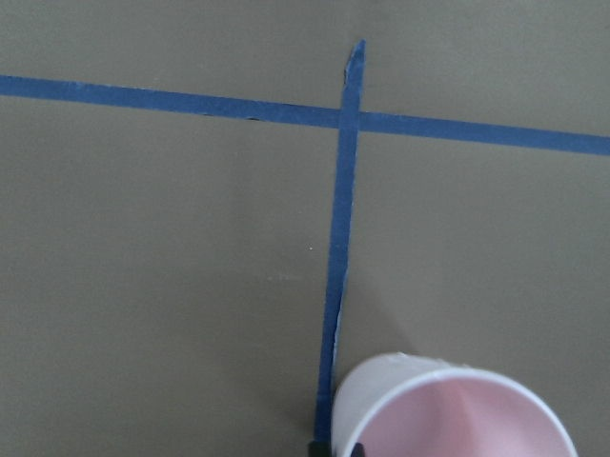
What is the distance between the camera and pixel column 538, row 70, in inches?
Roughly 9.1 in

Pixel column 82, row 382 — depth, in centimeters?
Roughly 20.9 cm

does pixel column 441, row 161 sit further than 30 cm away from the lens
No

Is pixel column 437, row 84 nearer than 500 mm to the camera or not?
Yes

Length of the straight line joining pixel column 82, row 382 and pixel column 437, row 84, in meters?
Roughly 0.227 m

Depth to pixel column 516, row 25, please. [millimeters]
Roughly 232 mm

